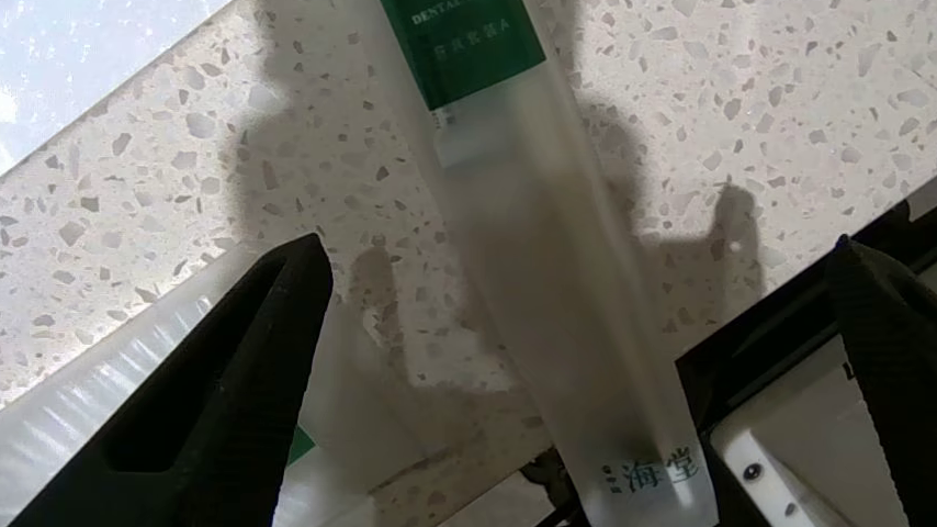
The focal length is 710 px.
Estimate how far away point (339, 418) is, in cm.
17.2
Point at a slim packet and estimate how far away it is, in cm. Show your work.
Pixel: (522, 226)
Edge pixels: (451, 237), (598, 169)
Apparent size = sqrt((598 - 451)**2 + (237 - 169)**2) = 162 px
True size ~ 3.7 cm
Depth = focal length * true size / apparent size = 710 * 3.7 / 162 = 16.2 cm
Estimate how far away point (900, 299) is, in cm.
10.1
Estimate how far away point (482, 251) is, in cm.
16.2
